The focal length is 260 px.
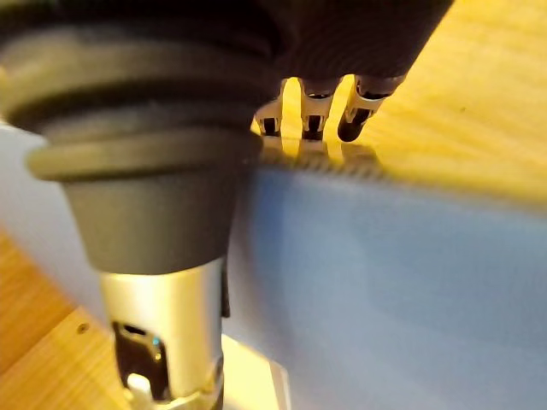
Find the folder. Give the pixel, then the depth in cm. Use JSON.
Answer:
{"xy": [385, 272], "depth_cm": 6.6}

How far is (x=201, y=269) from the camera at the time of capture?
0.187ft

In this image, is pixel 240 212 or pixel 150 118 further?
pixel 240 212

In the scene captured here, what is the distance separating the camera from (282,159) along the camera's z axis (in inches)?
2.51

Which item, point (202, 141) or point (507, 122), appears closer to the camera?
point (202, 141)

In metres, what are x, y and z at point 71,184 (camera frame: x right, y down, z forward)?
(-0.037, -0.006, 0.049)

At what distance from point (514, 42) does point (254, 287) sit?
18.3 cm

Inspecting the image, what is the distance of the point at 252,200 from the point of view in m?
0.067

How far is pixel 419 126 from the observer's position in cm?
16.0

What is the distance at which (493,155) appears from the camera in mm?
146

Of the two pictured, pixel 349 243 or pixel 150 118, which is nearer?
pixel 150 118

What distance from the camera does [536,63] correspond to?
0.126 metres

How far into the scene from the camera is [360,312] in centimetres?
7.7

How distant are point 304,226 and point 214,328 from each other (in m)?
0.034

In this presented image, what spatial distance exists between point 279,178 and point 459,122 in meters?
0.145

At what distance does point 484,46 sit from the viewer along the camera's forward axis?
13.6cm

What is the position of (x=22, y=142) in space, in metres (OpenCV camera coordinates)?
(-0.111, -0.033, 0.115)

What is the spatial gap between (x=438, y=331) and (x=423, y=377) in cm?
2.6
